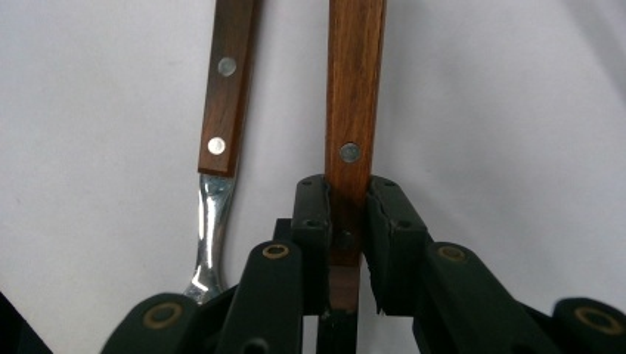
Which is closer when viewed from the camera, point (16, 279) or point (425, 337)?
point (425, 337)

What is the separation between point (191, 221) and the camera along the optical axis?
121 millimetres

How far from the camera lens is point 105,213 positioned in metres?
0.121

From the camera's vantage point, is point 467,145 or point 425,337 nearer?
point 425,337

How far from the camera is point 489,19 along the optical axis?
114 millimetres

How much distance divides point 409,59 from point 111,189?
120 mm

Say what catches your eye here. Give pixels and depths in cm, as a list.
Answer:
- knife [356,81]: 7.7 cm
- riveted wooden handle [228,81]: 10.8 cm

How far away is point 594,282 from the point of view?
0.394ft

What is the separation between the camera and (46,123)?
11.8 centimetres

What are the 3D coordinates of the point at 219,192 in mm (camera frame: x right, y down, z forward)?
(-34, 6, 116)

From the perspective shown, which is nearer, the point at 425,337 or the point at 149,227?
the point at 425,337

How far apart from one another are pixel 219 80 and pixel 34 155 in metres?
0.078

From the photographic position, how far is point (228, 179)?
11.4cm

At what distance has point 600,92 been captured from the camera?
0.115 meters

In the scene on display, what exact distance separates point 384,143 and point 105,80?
10.5cm

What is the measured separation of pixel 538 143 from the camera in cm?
11.7

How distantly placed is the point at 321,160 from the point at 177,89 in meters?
0.058

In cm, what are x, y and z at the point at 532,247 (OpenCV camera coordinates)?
(8.2, 2.6, 12.0)
